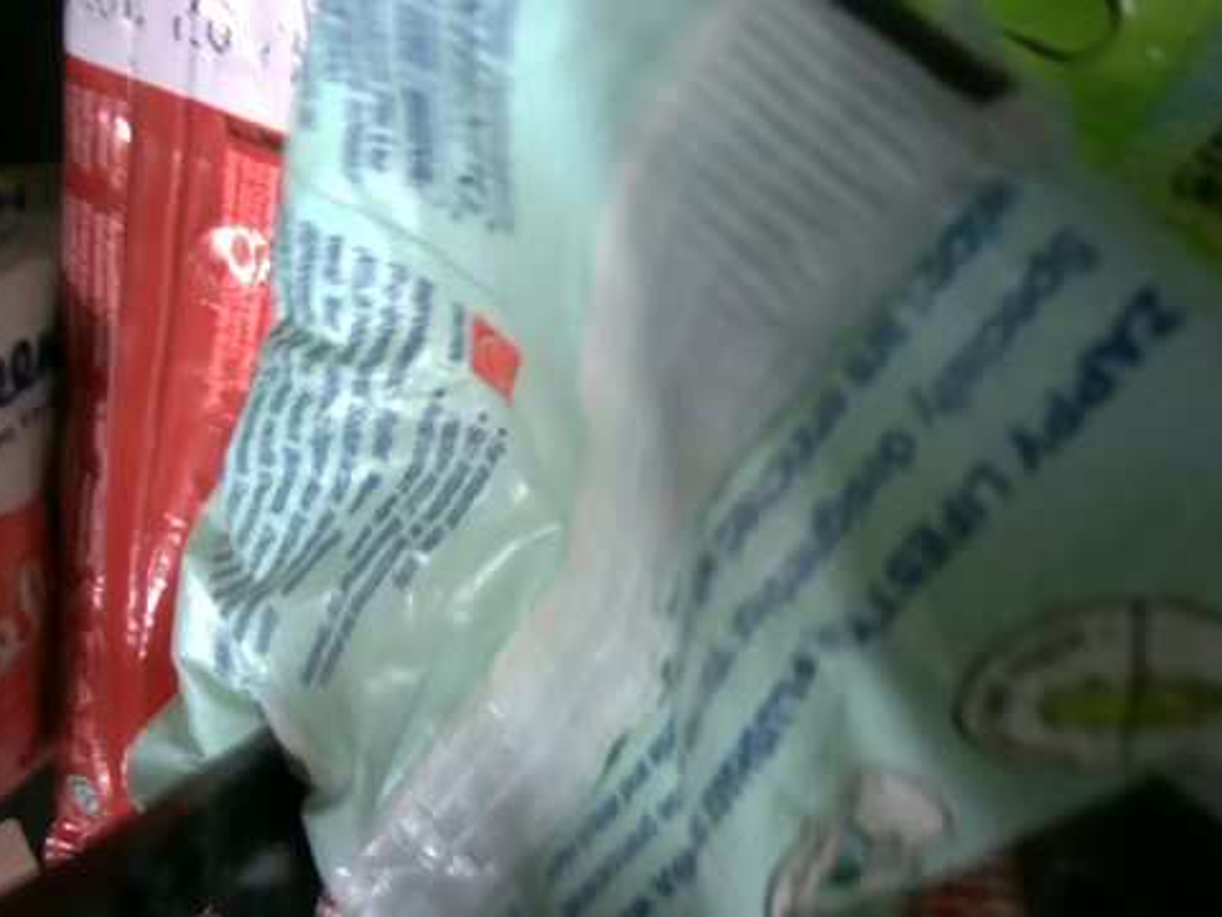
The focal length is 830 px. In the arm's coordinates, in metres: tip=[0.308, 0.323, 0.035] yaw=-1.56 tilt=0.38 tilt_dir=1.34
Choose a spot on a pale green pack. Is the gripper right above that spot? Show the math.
Pale green pack: pixel (798, 505)
Going straight down, the gripper lands at: (670, 753)
Offset right in the picture: about 0.014 m
Offset up in the picture: about 0.037 m
Picture right, in the arm's axes = (cos(yaw), sin(yaw)) = (cos(-1.56), sin(-1.56)) = (0.011, -1.000)
Picture up, in the arm's axes = (-sin(yaw), cos(yaw)) = (1.000, 0.011)
Move = offset right * picture right + offset up * picture up = 0.014 * (0.011, -1.000) + 0.037 * (1.000, 0.011) = (0.037, -0.014) m
Goal = tip + move = (0.308, 0.323) + (0.037, -0.014) = (0.345, 0.309) m
Distance to move = sqrt(0.037^2 + (-0.014)^2) = 0.040 m
Lined up (within 0.02 m)? 0.040 >= 0.02, so no
